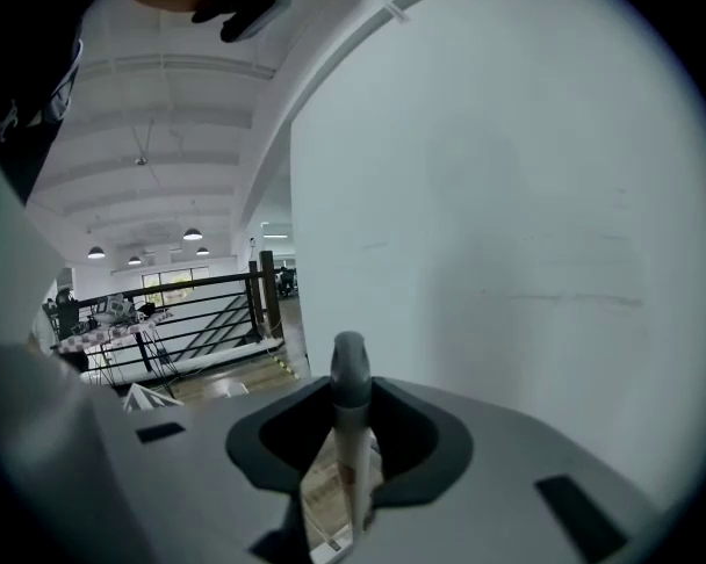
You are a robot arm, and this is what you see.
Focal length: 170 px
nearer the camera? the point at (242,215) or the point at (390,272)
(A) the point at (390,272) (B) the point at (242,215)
A
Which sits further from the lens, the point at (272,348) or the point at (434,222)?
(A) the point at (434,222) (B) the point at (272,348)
B
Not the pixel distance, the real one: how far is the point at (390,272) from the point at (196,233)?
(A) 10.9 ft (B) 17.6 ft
B
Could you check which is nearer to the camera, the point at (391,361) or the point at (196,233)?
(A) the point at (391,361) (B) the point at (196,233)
A
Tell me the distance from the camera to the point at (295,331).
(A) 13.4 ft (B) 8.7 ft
B
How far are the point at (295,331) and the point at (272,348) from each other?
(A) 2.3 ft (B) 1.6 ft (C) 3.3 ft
A
